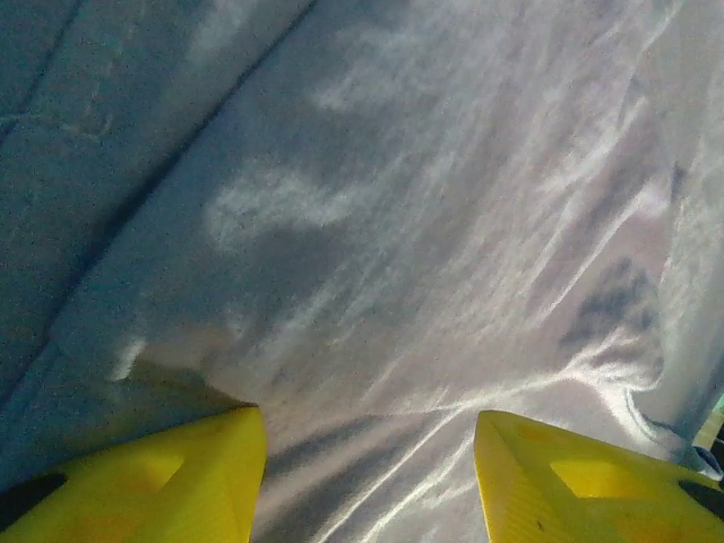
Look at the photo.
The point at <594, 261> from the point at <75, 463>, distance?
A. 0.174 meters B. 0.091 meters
A.

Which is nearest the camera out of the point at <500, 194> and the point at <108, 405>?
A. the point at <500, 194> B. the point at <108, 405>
B.

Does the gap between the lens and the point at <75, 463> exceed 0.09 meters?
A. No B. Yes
A.

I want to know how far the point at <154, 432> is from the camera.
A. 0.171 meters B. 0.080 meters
B.

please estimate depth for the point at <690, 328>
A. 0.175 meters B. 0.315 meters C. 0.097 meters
B.

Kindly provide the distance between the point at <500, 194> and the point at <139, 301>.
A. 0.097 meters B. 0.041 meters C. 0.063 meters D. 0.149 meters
A.

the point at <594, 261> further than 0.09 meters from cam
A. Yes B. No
A.

